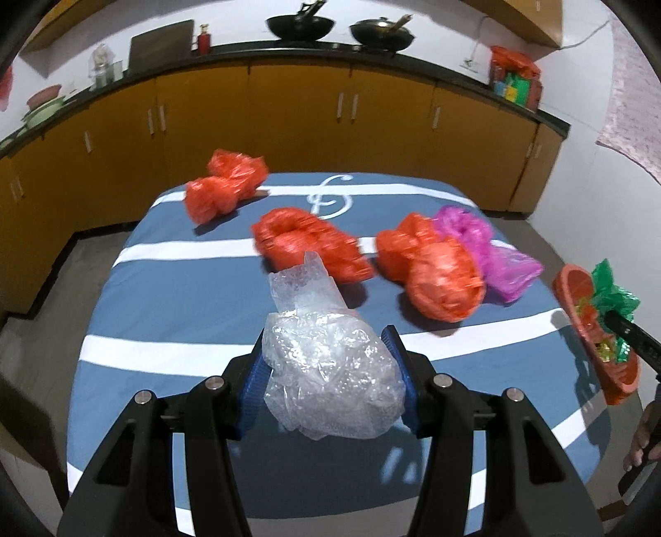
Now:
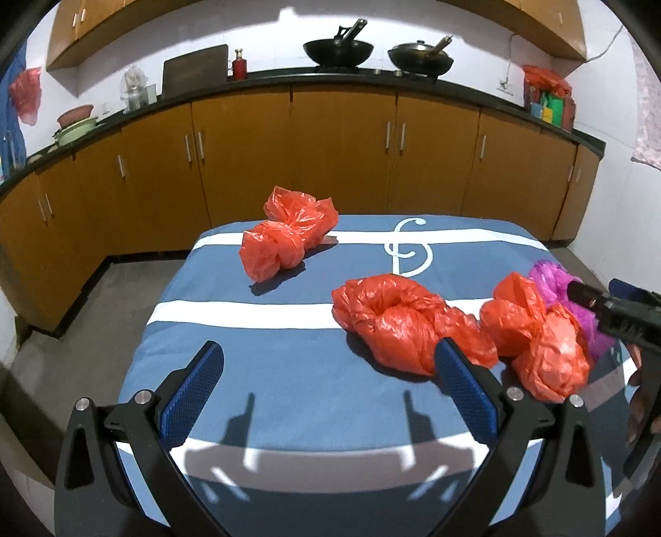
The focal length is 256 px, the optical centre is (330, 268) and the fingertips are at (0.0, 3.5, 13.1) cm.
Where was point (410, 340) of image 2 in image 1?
[299, 253]
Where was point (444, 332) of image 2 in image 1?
[326, 247]
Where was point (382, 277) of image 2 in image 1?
[283, 209]
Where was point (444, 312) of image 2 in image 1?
[330, 234]
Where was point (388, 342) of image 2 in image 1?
[282, 256]
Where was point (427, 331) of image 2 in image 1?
[314, 247]
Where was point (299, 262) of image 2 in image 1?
[233, 209]
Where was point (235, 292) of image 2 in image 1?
[181, 234]
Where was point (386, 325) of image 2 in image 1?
[281, 242]
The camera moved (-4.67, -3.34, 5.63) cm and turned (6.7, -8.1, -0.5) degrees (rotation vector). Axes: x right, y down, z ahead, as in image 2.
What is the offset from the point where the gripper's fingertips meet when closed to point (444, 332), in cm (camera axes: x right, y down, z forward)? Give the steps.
Same point in image 1: (326, 247)
Lens distortion: too large to triangulate
Depth ~ 14.8 cm
Right of the camera ~ 7.3 cm
Down from the camera ~ 4.1 cm
Offset = (right, down, depth) - fingertips = (7.3, 4.1, 14.8) - (0.0, 3.5, 13.1) = (7.3, 0.6, 1.7) cm
Between the fingers? no
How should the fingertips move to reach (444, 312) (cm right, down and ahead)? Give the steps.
Same point in image 1: (330, 234)
Lens distortion: too large to triangulate
Depth ~ 15.9 cm
Right of the camera ~ 7.7 cm
Down from the camera ~ 3.0 cm
Offset = (right, down, depth) - fingertips = (7.7, 3.0, 15.9) - (0.0, 3.5, 13.1) = (7.7, -0.5, 2.8) cm
Between the fingers? no
